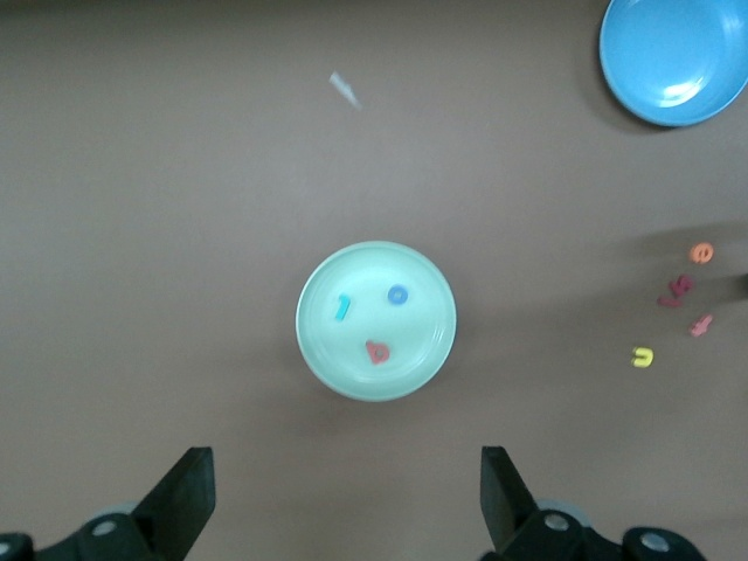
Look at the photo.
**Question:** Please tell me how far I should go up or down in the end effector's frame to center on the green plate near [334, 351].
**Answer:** 5.7 cm down

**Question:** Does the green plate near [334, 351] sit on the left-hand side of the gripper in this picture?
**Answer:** yes

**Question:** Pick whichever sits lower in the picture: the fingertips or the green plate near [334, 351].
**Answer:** the fingertips

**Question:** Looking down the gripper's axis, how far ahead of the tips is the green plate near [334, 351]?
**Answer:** around 40.7 cm

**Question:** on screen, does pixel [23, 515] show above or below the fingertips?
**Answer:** below

